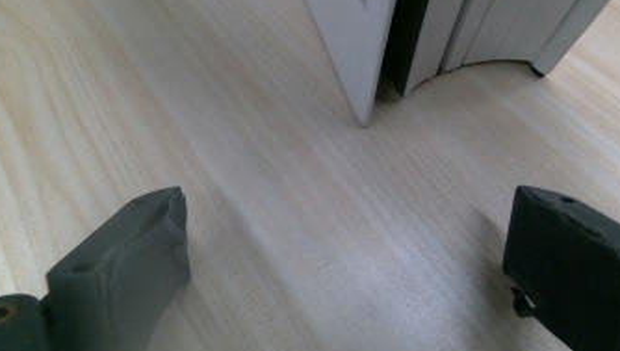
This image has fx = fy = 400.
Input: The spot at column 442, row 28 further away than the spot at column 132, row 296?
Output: yes
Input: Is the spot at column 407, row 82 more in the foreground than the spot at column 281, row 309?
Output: no
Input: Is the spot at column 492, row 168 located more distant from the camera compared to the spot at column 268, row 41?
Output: no
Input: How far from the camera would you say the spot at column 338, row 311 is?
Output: 9.8 centimetres from the camera.
